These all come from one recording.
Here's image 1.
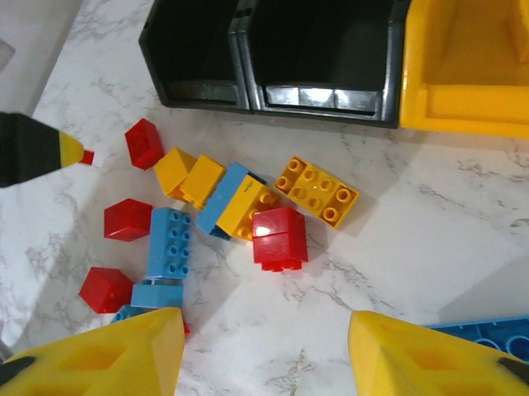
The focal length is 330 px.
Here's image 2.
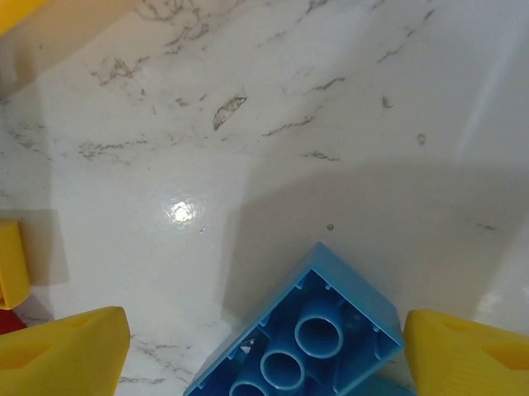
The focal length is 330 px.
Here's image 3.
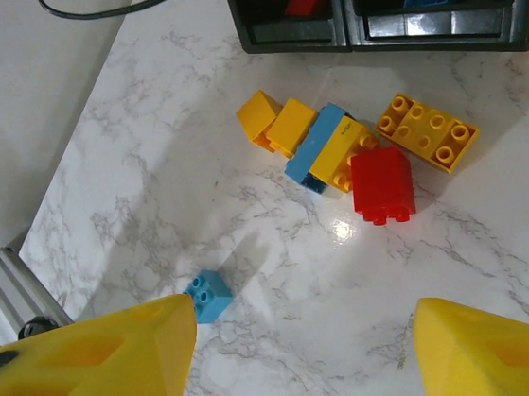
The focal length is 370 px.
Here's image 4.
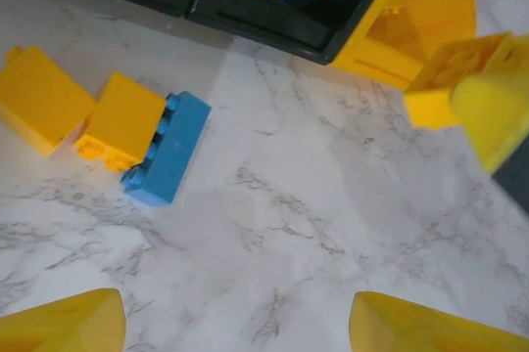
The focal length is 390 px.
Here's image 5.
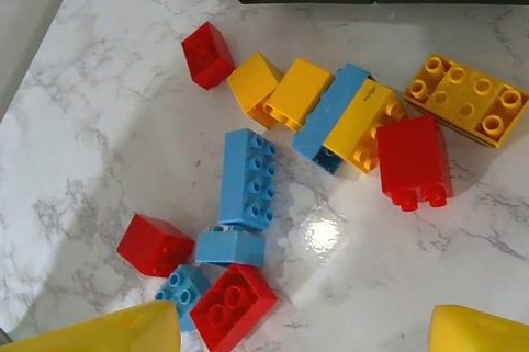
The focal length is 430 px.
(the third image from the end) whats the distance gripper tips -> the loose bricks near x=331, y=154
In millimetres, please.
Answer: about 178 mm
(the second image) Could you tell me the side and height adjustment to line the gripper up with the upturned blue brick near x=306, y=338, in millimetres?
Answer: right by 11 mm, then down by 2 mm
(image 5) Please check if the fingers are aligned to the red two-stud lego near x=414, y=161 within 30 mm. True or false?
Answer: false
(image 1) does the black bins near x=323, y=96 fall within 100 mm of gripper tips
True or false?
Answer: false
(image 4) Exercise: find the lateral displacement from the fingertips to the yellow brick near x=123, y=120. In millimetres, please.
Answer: left by 60 mm
